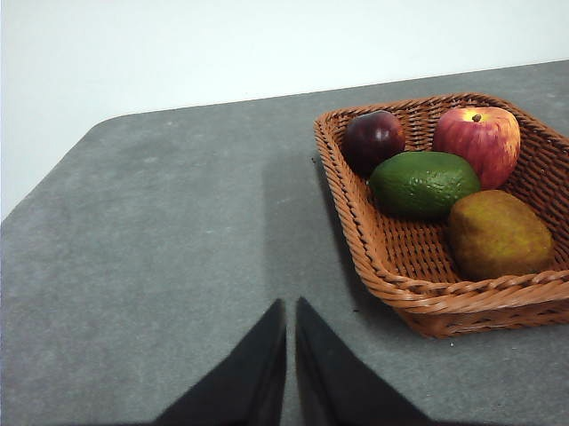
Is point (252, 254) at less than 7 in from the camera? no
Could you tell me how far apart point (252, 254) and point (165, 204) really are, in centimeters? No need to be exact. 14
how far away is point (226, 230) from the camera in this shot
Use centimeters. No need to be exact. 37
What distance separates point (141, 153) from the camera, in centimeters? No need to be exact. 55
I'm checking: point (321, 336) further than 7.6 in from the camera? no
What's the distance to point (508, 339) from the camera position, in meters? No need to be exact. 0.24
